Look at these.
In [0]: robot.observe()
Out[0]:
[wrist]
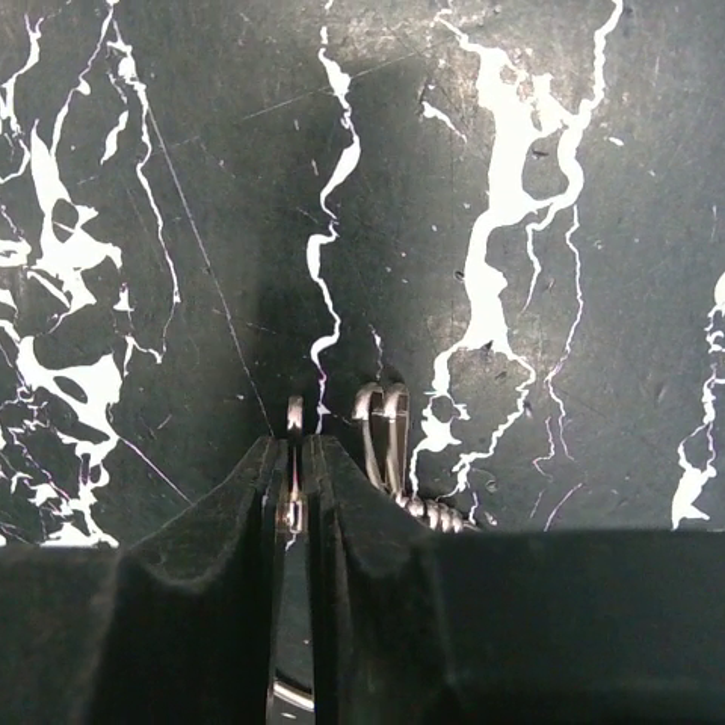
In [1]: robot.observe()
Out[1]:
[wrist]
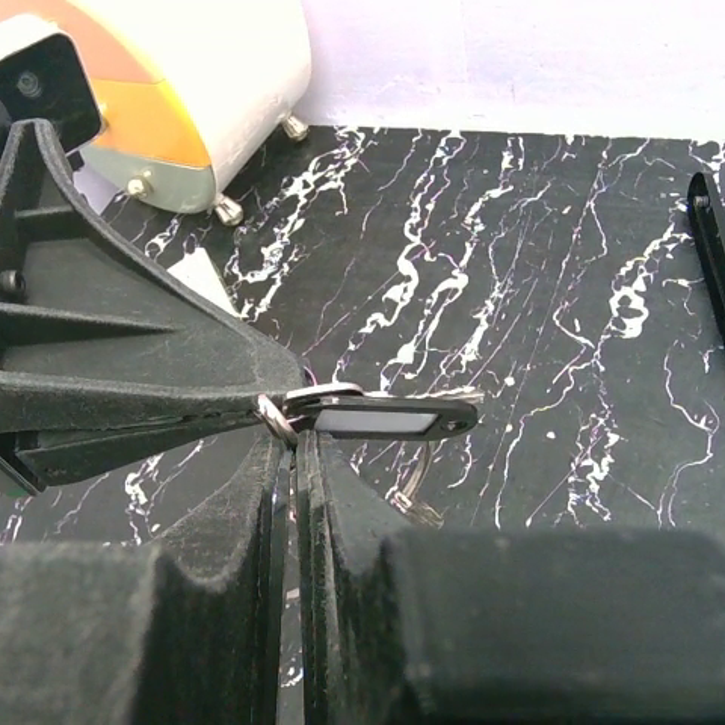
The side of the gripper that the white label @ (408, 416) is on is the right.
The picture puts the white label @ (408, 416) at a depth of 14.9 centimeters.
